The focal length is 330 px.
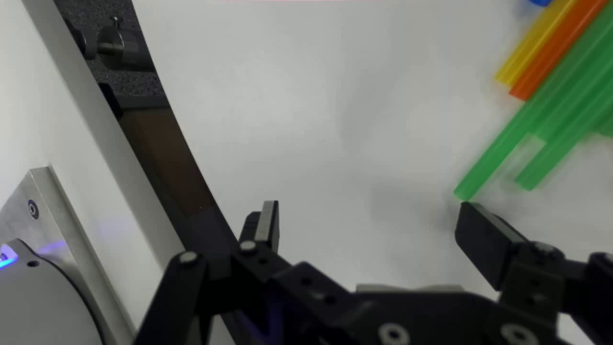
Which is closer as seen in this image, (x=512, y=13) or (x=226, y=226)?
(x=512, y=13)

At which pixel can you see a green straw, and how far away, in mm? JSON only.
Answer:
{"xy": [493, 154], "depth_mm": 143}

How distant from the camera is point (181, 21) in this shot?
0.704 feet

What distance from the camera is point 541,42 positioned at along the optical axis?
0.128m

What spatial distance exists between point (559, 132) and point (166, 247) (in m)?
0.245

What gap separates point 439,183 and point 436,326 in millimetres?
98

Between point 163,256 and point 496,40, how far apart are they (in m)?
0.241

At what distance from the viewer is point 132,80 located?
3.695 ft

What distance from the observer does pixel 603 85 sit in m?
0.122

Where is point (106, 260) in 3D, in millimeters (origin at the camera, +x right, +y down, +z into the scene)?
(-159, 73, 268)

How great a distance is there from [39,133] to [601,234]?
14.81 inches

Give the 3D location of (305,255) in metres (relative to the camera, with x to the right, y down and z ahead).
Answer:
(0.002, 0.053, 0.209)

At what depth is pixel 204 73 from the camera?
0.215 m

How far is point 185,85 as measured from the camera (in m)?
0.225

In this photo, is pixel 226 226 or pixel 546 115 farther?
pixel 226 226

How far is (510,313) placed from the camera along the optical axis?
0.073m

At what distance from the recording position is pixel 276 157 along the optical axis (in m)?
0.203

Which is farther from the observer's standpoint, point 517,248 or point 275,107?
point 275,107
